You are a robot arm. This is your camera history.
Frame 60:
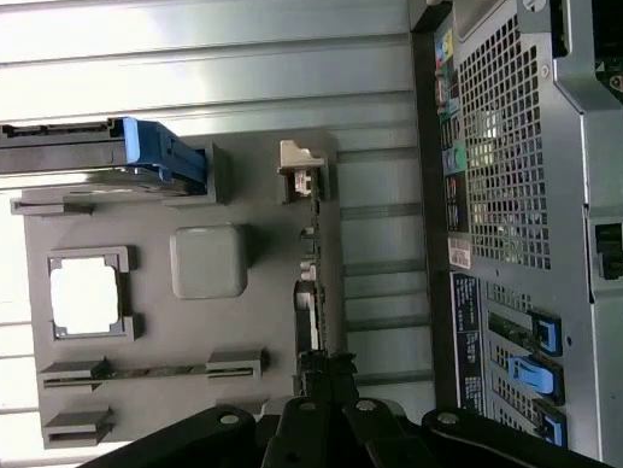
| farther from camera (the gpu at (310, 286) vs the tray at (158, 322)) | the tray |
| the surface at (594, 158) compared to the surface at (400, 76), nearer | the surface at (594, 158) |
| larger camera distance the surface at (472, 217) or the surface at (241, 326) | the surface at (241, 326) |
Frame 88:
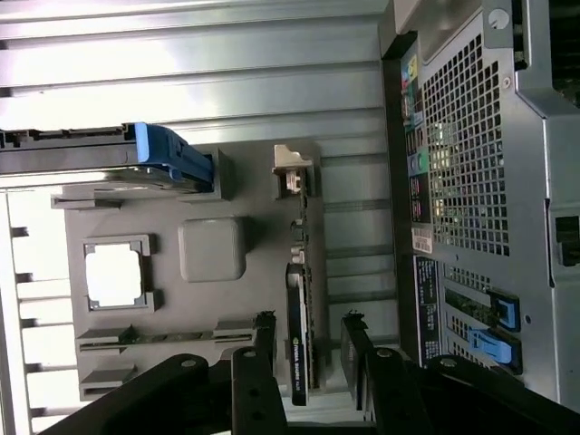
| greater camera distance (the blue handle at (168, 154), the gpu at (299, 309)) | the gpu |
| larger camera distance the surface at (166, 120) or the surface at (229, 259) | the surface at (166, 120) |
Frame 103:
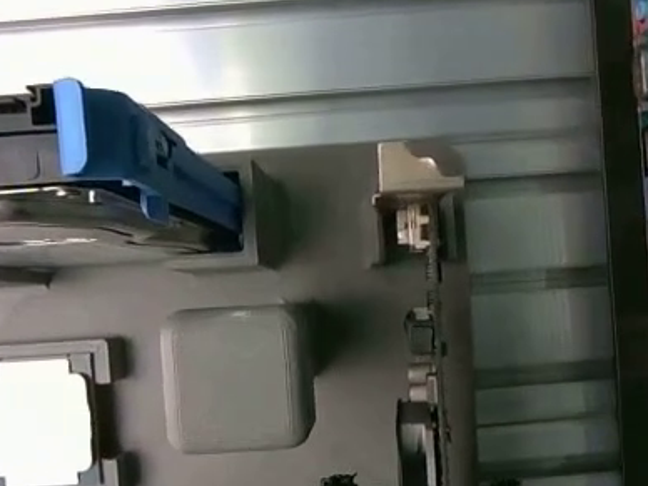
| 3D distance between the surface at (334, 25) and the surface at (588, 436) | 8.0 in |
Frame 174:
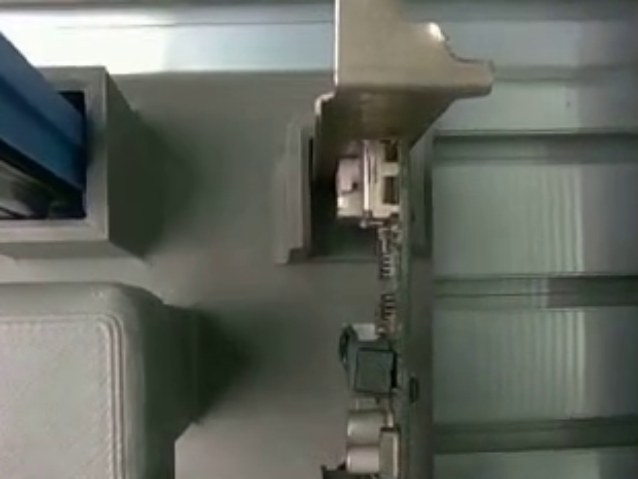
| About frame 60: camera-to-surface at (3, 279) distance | 13.1 in |
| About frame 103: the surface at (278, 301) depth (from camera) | 10.7 in |
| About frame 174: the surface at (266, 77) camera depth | 8.9 in |
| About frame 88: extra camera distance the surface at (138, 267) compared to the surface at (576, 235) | 5.7 in |
